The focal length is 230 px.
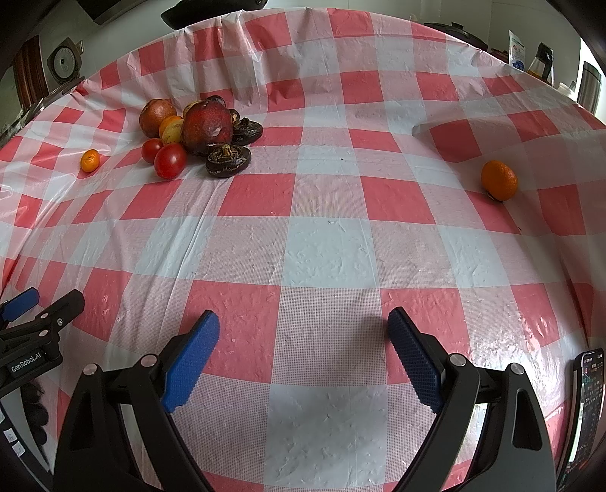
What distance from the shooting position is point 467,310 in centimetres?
12.2

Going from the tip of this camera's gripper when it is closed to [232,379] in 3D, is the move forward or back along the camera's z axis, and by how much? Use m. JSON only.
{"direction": "back", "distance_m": 0.026}

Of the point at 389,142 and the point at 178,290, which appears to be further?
the point at 389,142

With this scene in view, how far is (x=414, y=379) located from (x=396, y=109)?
31.9 centimetres

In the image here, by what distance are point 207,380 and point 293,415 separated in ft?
0.158

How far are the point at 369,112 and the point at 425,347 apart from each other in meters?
0.306

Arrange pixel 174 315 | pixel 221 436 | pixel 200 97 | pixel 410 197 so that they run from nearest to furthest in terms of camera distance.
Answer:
pixel 221 436, pixel 174 315, pixel 410 197, pixel 200 97

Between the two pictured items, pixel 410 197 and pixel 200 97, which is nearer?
pixel 410 197

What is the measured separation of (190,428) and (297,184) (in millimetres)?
194

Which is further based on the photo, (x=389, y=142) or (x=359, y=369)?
(x=389, y=142)

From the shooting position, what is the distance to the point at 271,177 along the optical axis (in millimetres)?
200

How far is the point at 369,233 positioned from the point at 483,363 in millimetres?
120

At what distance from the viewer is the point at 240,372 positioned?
0.105 m

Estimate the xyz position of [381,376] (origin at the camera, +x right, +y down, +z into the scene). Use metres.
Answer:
(0.040, 0.065, 0.103)

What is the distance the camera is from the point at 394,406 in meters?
0.093

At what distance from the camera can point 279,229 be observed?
0.163 metres

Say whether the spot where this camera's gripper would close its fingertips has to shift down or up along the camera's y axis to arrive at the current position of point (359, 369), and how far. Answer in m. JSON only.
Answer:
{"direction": "down", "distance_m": 0.024}

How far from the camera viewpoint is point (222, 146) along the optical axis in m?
0.195

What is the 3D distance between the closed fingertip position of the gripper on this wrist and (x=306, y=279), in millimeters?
22

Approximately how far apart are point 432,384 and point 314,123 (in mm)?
304

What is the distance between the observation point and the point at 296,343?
0.380ft

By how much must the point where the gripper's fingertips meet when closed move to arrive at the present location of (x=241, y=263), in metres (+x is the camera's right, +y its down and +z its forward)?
(-0.042, -0.028, 0.016)

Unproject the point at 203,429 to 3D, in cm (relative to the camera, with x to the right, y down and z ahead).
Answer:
(-5.2, 9.1, 8.5)

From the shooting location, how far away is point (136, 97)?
266 millimetres

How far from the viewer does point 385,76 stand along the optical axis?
25.2cm

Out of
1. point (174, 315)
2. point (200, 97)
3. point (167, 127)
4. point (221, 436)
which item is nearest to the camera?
point (221, 436)

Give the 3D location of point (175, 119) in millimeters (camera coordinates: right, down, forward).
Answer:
(-180, -184, 252)
